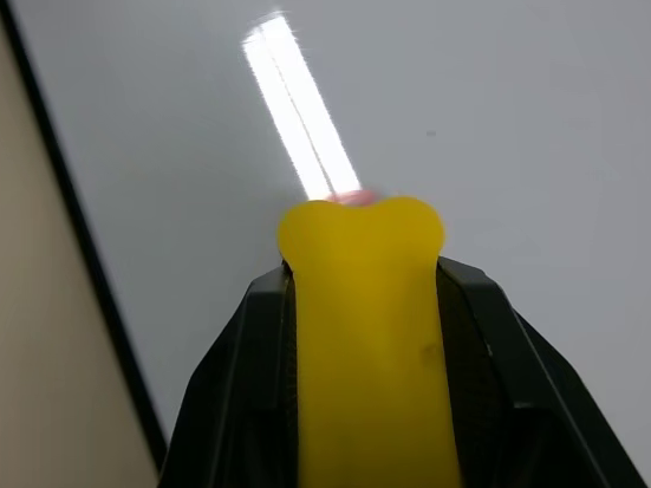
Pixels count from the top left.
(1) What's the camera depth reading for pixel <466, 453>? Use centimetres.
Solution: about 7.0 centimetres
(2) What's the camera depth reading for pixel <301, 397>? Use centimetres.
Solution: about 7.7 centimetres
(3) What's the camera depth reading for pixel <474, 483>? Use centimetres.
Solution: about 6.8 centimetres
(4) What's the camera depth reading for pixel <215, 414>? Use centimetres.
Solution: about 6.0 centimetres
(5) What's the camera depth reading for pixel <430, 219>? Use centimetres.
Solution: about 9.4 centimetres
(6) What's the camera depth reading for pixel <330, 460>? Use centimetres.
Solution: about 7.3 centimetres
